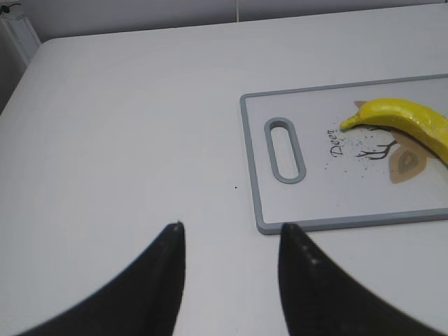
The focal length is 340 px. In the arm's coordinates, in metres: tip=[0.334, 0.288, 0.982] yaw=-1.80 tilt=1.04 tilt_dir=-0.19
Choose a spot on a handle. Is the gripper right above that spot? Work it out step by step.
Handle: pixel (273, 122)
Where the gripper would land: below the image
Gap right in the image ≈ 0.048 m
Gap up in the image ≈ 0.287 m
Image right, in the arm's axes = (cos(yaw), sin(yaw)) = (cos(-1.80), sin(-1.80)) = (-0.227, -0.974)
Image up, in the arm's axes = (-sin(yaw), cos(yaw)) = (0.974, -0.227)
Move = gap right × image right + gap up × image up = 0.048 × (-0.227, -0.974) + 0.287 × (0.974, -0.227) = (0.269, -0.112) m
Target = tip + move = (0.334, 0.288) + (0.269, -0.112) = (0.603, 0.176) m
Length of the move = √(0.269² + (-0.112)²) = 0.291 m
Lined up (within 0.02 m)? 0.291 ≥ 0.02, so no
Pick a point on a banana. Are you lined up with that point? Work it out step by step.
Banana: pixel (409, 117)
Where the gripper would land: below the image
Gap right in the image ≈ 0.209 m
Gap up in the image ≈ 0.255 m
Image right, in the arm's axes = (cos(yaw), sin(yaw)) = (cos(-1.80), sin(-1.80)) = (-0.227, -0.974)
Image up, in the arm's axes = (-sin(yaw), cos(yaw)) = (0.974, -0.227)
Move = gap right × image right + gap up × image up = 0.209 × (-0.227, -0.974) + 0.255 × (0.974, -0.227) = (0.201, -0.261) m
Target = tip + move = (0.334, 0.288) + (0.201, -0.261) = (0.535, 0.027) m
Length of the move = √(0.201² + (-0.261)²) = 0.329 m
Lined up (within 0.02 m)? 0.329 ≥ 0.02, so no
